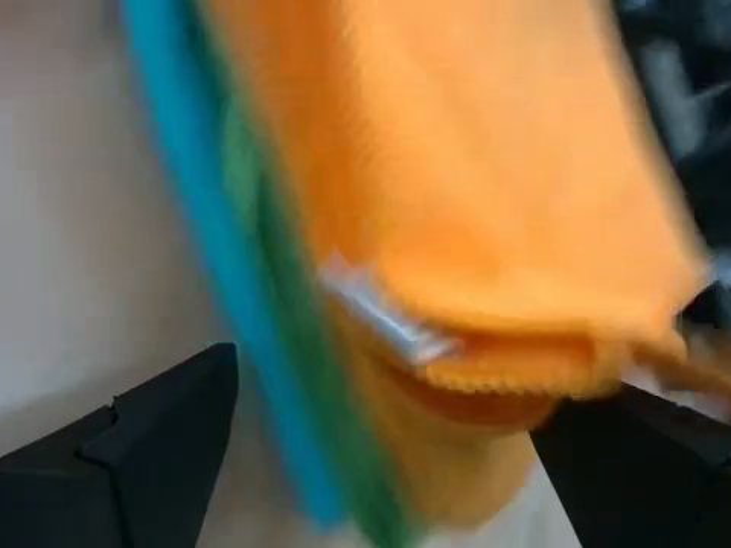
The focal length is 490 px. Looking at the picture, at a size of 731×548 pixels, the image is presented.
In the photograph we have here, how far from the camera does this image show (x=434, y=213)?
0.266 ft

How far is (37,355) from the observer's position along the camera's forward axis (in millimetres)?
86

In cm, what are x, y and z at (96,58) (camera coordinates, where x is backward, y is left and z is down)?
(-10.4, 5.9, -4.7)

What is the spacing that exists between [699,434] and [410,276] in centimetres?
4.4

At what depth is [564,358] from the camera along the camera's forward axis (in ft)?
0.26

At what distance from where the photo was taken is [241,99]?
93mm

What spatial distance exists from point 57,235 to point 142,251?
0.02 m

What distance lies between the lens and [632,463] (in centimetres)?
7.4

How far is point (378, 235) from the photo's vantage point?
0.08m

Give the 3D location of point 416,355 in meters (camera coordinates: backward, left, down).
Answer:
(-0.075, -0.008, 0.012)

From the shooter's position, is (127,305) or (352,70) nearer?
(352,70)

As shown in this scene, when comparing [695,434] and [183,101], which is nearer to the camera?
[695,434]

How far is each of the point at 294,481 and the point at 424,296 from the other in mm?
73

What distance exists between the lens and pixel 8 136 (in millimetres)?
89

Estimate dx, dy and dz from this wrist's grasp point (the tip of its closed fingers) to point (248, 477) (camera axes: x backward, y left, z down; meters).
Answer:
(-0.005, 0.030, 0.028)

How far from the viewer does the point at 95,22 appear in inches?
4.14

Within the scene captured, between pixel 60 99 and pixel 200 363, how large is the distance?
0.202 feet

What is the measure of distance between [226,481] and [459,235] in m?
0.08

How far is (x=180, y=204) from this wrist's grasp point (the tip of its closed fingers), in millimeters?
59

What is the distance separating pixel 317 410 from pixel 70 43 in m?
0.09

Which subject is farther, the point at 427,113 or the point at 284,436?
the point at 284,436

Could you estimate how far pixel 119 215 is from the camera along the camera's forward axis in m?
0.10

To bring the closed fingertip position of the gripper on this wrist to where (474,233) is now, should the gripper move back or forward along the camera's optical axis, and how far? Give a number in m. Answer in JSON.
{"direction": "back", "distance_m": 0.027}

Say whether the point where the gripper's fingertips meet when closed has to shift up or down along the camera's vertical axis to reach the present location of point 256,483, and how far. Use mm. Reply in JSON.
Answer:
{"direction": "down", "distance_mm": 30}

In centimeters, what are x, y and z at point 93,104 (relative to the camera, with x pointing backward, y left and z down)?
(-10.2, 5.8, -3.6)
